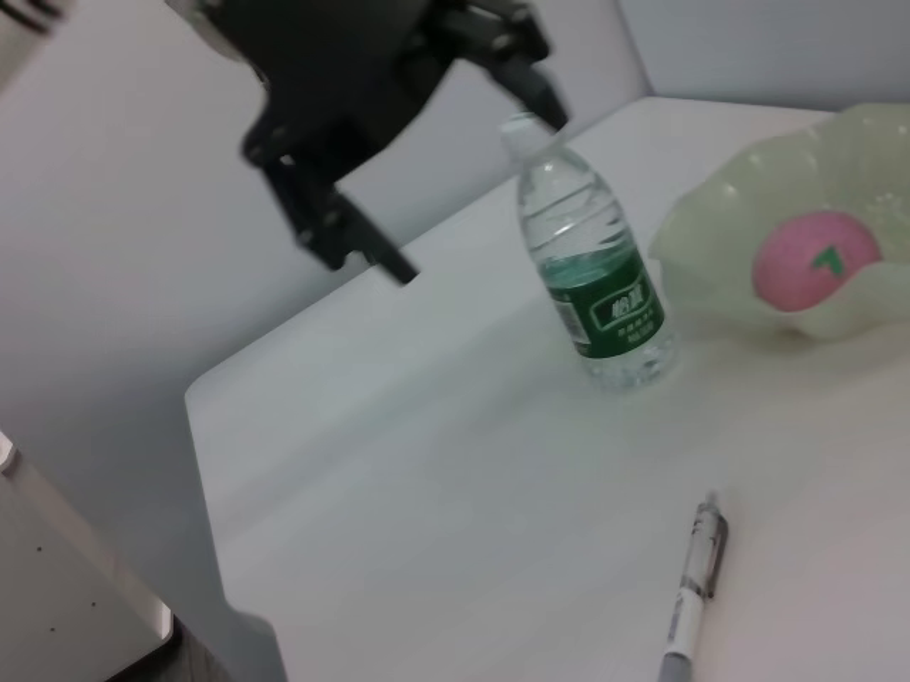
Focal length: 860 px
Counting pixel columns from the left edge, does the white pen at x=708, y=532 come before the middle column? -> no
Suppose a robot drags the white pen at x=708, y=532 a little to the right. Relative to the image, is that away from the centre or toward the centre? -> away from the centre
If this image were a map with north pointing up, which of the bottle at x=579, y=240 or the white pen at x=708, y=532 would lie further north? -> the bottle
